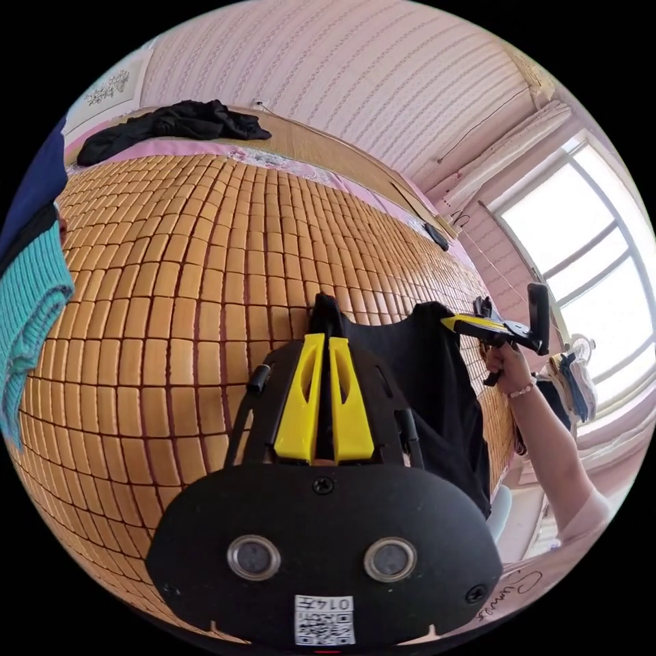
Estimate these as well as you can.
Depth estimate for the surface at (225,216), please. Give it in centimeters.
I'd estimate 21.5 cm.
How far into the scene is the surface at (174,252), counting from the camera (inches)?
Around 6.1 in.
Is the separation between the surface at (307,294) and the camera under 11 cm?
no
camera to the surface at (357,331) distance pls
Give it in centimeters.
The depth is 25.8 cm.
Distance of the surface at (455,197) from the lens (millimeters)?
I'd estimate 1224 mm.
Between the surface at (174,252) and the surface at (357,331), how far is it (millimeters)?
243 mm
